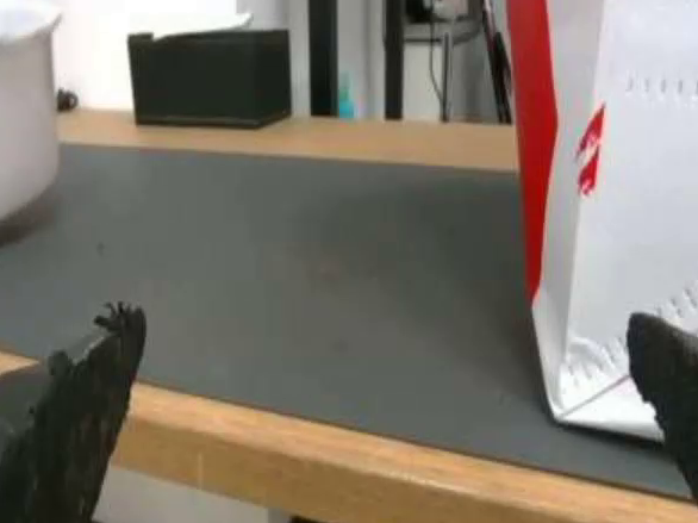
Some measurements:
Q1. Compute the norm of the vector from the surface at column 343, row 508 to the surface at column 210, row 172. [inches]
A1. Approximately 16.5 inches.

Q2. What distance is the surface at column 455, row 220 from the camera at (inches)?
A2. It's roughly 18.3 inches from the lens.

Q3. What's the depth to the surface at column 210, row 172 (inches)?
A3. Estimated at 23.8 inches.

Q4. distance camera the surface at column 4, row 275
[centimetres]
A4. Estimated at 39.7 centimetres.

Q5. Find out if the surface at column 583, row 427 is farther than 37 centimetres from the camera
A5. nope

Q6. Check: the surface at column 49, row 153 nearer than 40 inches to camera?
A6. yep

